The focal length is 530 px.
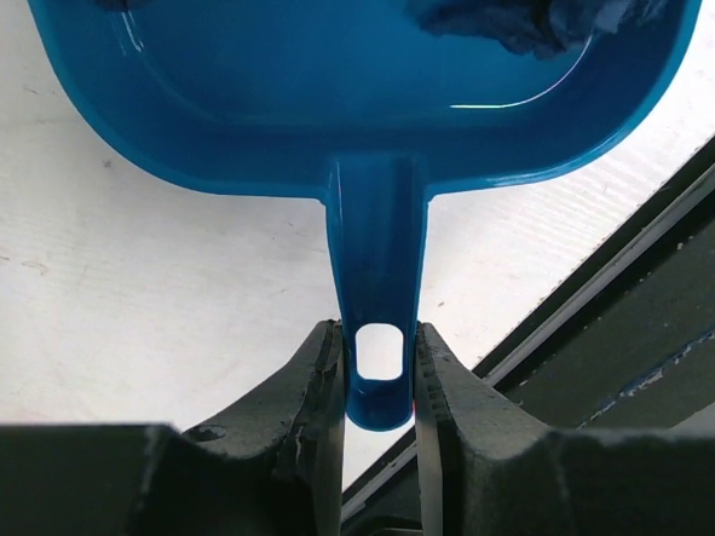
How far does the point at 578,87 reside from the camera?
0.365 feet

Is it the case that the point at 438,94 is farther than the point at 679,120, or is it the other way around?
the point at 679,120

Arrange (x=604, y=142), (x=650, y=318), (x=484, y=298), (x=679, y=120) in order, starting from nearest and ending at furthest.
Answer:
1. (x=604, y=142)
2. (x=679, y=120)
3. (x=484, y=298)
4. (x=650, y=318)

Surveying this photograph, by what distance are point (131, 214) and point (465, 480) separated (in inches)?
5.81

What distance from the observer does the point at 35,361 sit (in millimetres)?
226

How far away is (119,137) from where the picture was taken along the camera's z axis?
0.324 feet

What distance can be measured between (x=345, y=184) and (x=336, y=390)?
1.84 inches

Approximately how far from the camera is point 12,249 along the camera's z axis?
0.183 metres

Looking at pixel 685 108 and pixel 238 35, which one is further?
pixel 685 108

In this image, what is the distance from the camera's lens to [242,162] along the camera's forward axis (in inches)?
4.28

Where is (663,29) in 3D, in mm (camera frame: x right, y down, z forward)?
(58, -45, 93)

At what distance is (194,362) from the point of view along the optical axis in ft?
0.769

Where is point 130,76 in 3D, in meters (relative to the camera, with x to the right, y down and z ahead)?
(-0.045, -0.039, 0.108)

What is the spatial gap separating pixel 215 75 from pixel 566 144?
0.077m

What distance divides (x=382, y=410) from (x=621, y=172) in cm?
11.5

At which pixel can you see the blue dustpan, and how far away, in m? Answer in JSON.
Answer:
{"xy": [352, 69], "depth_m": 0.119}

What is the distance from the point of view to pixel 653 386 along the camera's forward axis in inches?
10.96

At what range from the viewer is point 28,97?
145 millimetres
